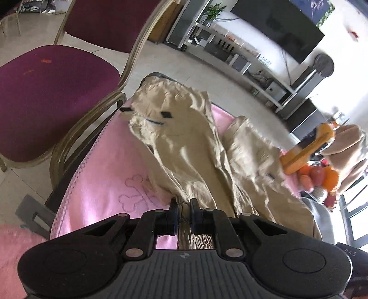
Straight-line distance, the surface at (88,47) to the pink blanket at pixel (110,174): 1.7 m.
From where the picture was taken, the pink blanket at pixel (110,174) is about 0.3 m away.
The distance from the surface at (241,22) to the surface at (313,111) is 1.5 m.
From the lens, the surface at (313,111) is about 1.7 m away.
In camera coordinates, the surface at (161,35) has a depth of 1.7 m.
